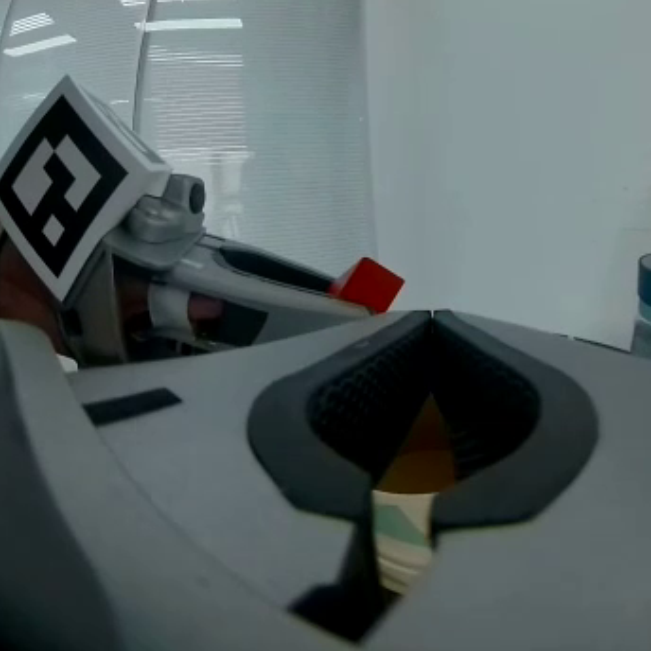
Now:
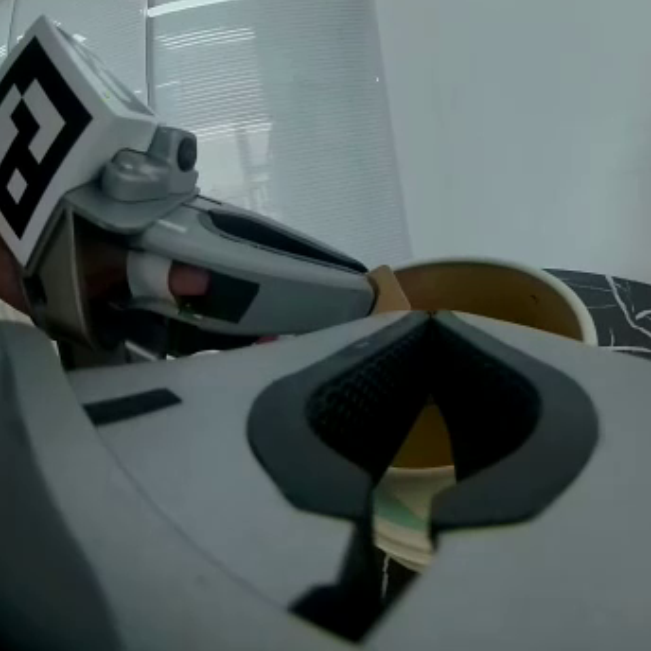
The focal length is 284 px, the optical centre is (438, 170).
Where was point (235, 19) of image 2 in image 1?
[227, 46]
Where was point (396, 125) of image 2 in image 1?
[374, 170]
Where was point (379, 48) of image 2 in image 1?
[365, 93]
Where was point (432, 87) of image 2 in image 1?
[412, 137]
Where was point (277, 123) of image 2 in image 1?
[256, 152]
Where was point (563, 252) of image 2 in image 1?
[526, 307]
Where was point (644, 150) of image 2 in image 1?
[605, 221]
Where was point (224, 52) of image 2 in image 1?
[213, 76]
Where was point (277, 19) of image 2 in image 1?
[269, 52]
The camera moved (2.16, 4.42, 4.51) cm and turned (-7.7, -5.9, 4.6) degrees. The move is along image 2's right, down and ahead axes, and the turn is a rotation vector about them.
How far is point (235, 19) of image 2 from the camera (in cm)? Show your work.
Same point in image 1: (227, 46)
Lens distortion: too large to triangulate
Estimated depth ≈ 105.0 cm
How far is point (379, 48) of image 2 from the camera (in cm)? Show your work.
Same point in image 1: (365, 93)
Lens distortion: too large to triangulate
Estimated depth ≈ 122.6 cm
